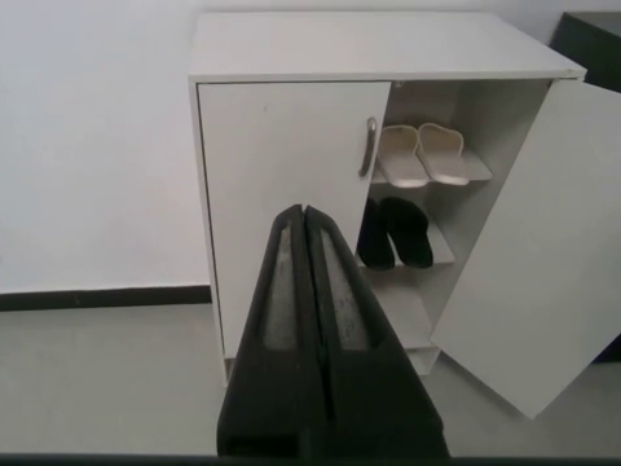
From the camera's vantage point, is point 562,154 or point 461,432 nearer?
point 562,154

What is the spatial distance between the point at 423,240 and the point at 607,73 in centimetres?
47.7

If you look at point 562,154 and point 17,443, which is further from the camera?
point 17,443

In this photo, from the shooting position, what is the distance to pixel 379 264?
38.90 inches

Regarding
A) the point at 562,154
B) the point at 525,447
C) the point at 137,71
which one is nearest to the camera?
the point at 562,154

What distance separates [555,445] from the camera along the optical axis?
1.186 meters

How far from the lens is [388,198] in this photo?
3.855ft

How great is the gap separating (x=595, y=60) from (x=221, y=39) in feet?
2.349

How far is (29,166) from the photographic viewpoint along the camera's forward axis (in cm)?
94.6

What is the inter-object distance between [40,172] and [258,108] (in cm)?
67.4

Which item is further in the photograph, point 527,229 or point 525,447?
point 525,447

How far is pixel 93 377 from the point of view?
113.7 centimetres

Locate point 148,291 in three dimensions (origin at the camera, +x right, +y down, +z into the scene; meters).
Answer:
(-0.504, 0.181, 1.264)

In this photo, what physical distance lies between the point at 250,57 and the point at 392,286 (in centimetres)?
85.7

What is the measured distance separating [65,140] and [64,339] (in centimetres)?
62.7

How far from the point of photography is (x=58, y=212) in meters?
1.042

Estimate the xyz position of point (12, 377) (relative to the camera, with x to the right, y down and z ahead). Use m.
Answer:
(-0.843, 0.409, 1.108)

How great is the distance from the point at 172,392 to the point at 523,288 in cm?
91.0

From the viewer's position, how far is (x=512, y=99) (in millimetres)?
824

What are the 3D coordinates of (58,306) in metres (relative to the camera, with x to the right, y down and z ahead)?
(-0.790, 0.229, 1.250)

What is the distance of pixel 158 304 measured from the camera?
4.309 ft

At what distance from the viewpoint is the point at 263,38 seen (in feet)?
2.271

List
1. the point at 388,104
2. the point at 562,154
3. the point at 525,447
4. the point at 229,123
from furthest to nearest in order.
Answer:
1. the point at 525,447
2. the point at 388,104
3. the point at 562,154
4. the point at 229,123
